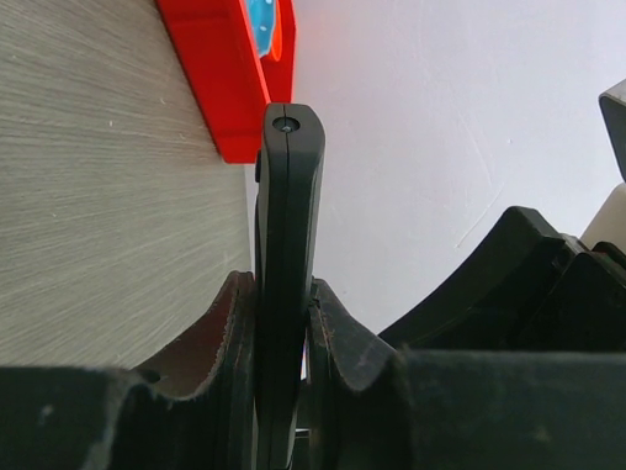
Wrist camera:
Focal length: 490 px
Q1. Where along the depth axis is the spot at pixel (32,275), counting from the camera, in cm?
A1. 23.7 centimeters

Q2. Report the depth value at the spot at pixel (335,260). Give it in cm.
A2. 75.3 centimeters

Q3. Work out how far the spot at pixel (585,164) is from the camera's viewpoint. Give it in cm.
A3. 69.7 centimeters

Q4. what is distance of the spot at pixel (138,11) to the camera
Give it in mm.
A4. 365 millimeters

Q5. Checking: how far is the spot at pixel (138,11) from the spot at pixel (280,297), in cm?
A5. 34.5 centimeters

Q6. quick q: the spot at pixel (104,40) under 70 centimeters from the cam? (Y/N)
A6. Y

